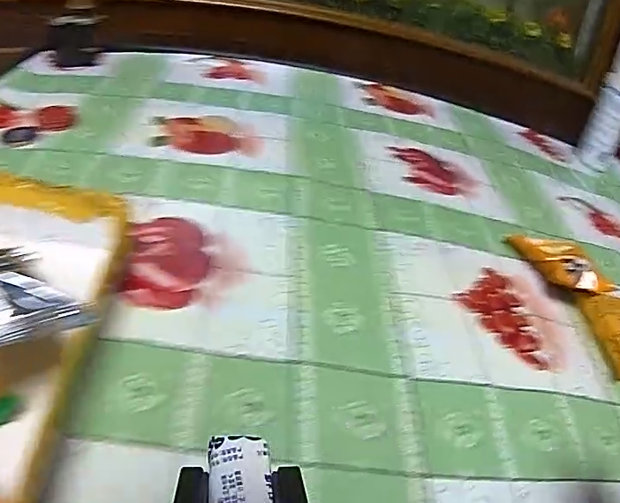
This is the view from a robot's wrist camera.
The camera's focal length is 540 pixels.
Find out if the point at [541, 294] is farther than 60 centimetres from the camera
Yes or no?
no
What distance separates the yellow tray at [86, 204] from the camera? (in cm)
About 28.2 centimetres.
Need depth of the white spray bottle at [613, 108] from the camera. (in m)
Roughly 0.622 metres from the viewpoint.
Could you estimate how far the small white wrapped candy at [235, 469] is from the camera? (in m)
About 0.108 metres from the camera.
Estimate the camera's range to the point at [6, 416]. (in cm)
The depth is 18.9 centimetres.
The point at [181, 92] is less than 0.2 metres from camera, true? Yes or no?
no
